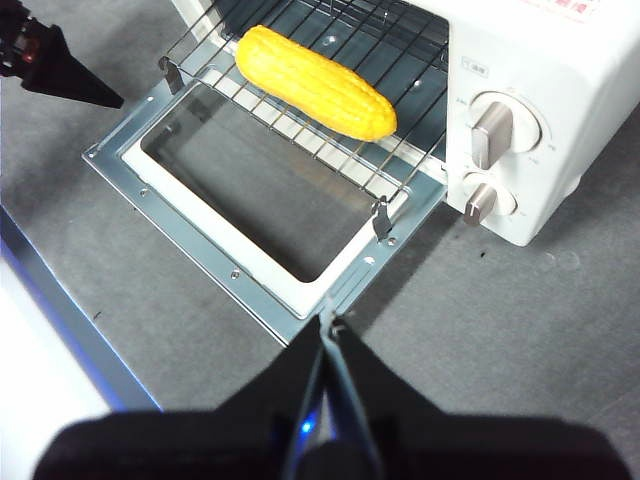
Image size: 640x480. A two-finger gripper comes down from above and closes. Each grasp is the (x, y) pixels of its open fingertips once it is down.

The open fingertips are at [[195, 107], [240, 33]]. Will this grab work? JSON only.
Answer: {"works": false, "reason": "misses"}

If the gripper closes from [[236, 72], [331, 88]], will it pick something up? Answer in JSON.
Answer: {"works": false, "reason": "finger_hits_object"}

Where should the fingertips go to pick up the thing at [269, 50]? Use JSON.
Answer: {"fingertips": [[284, 134], [354, 62]]}

